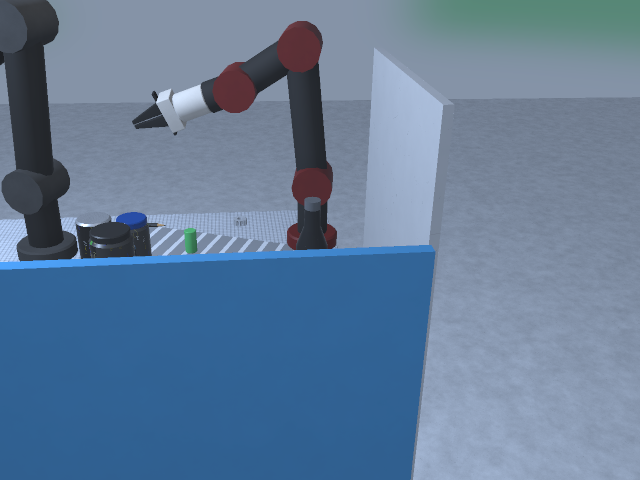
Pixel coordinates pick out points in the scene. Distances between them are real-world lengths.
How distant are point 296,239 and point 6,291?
80.6cm

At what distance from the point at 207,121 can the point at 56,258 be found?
385.3cm

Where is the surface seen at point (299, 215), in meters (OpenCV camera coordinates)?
(-0.047, -0.057, 1.525)

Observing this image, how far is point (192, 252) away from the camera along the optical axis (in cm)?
151.3

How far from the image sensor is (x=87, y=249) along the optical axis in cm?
140.7

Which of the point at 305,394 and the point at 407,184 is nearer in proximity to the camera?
the point at 305,394

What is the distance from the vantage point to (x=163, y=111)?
142.5cm

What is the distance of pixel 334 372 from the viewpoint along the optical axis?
0.899m

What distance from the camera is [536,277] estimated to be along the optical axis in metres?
2.967

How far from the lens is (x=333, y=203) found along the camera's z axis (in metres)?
3.701

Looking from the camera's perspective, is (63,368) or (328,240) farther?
(328,240)

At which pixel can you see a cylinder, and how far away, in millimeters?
[190, 240], 1499 millimeters

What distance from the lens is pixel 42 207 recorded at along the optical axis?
1394mm

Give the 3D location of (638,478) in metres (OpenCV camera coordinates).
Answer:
(0.915, 0.685, 1.890)

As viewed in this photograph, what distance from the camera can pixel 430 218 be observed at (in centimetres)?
120.4

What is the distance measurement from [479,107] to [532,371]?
3.833 metres

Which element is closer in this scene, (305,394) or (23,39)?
(305,394)

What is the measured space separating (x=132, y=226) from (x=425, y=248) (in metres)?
0.744
